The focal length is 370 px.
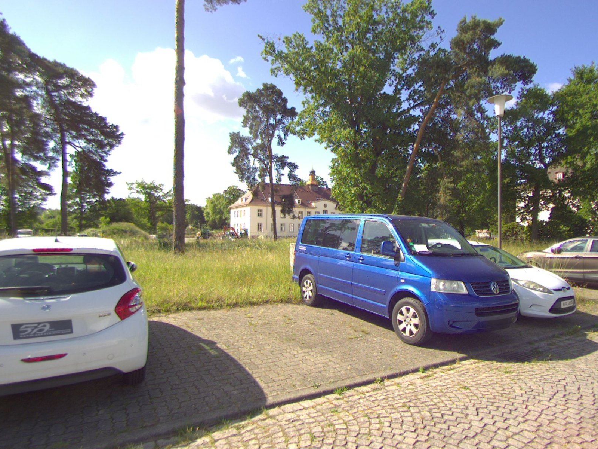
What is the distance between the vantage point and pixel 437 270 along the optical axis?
5132 millimetres

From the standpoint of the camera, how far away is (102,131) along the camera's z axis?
4127cm

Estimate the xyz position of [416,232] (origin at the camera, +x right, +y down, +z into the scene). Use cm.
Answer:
(238, 17, 738)

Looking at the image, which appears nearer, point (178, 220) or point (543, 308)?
point (543, 308)

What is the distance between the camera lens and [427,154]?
3861 centimetres

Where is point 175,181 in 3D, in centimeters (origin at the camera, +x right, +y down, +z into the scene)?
(-536, -178, 1617)

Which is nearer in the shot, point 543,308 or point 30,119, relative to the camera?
point 543,308

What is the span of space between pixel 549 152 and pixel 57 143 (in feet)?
176

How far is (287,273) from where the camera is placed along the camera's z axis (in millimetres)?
9355

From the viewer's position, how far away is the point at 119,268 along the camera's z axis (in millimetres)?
3852

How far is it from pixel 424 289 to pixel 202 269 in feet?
21.1

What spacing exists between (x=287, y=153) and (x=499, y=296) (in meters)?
48.0

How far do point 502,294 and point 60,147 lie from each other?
1732 inches

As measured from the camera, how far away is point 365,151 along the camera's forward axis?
3735cm

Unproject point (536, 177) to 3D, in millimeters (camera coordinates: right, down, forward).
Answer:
(23583, -4502, 35653)

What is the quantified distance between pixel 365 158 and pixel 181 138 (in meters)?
23.8

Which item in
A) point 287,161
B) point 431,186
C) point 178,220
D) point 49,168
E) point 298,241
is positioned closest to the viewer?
point 298,241

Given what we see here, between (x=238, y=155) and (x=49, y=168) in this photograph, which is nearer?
(x=49, y=168)

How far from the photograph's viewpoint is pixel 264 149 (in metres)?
51.7

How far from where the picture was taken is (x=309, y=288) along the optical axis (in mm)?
7875

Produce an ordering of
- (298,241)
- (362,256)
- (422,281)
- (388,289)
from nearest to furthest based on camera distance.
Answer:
(422,281) → (388,289) → (362,256) → (298,241)

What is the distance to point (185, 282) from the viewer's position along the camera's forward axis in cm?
837

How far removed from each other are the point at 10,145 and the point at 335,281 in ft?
143
